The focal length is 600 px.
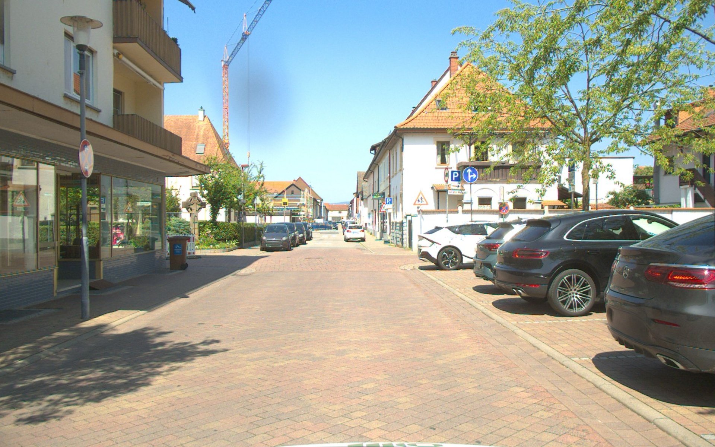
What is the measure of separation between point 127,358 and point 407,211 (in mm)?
29134

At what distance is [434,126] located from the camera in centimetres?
3518

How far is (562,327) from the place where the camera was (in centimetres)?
857

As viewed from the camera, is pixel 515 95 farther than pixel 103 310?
Yes

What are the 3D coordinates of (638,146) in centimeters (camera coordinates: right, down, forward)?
(894, -227, 1953)

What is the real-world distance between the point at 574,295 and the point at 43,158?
34.1 feet

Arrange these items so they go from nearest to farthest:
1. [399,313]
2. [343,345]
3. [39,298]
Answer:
[343,345] < [399,313] < [39,298]

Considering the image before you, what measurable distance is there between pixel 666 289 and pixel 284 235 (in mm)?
30211

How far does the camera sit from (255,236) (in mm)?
41867

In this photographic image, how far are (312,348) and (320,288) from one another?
6743mm

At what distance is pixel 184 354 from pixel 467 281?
9764 mm

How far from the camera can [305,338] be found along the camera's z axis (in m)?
7.95

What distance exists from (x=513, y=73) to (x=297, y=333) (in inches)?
286

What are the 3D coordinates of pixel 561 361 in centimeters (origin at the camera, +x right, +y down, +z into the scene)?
(220, 150, 668)

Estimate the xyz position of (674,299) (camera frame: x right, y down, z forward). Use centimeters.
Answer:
(249, 61, 481)

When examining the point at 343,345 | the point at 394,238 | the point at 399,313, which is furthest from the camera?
the point at 394,238

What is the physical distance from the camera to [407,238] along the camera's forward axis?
34.1 m

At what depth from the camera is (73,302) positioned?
1189 cm

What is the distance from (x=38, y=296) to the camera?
11883 mm

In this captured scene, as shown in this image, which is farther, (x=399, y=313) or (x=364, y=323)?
(x=399, y=313)

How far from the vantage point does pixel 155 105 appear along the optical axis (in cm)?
2033

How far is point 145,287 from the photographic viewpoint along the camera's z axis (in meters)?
14.5

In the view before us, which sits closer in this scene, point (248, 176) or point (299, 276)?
point (299, 276)
